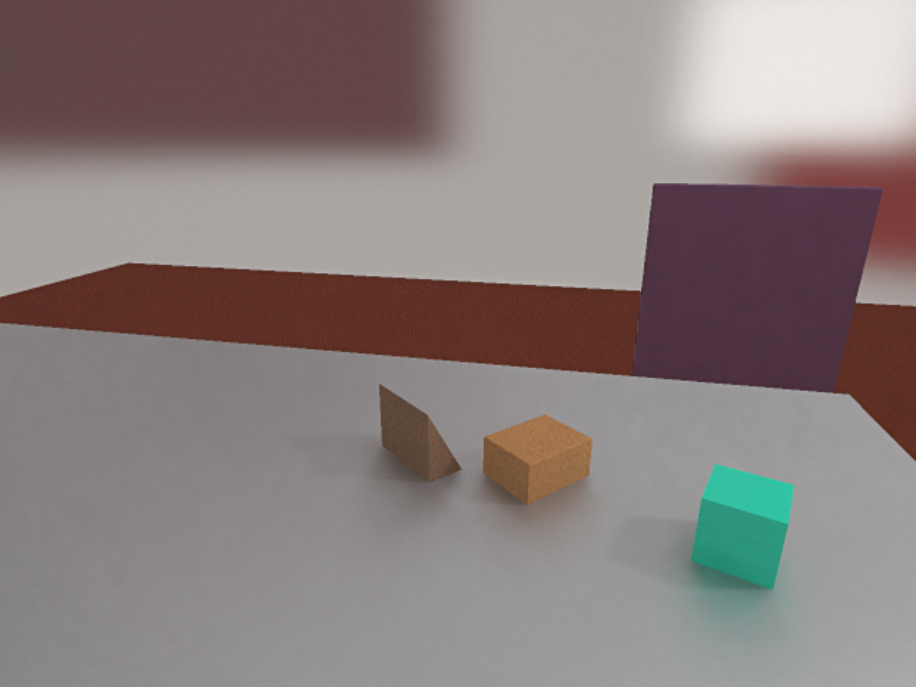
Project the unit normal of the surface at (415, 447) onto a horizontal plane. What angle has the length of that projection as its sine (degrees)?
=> Roughly 90 deg.
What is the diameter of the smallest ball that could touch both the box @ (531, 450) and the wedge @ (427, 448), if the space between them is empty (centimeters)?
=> Roughly 2 cm.
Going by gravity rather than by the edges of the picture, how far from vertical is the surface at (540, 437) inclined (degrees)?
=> Roughly 90 deg.
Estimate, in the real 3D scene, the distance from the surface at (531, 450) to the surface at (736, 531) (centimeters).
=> Roughly 15 cm.
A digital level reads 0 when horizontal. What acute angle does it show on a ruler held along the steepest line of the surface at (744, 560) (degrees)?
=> Roughly 90 deg.
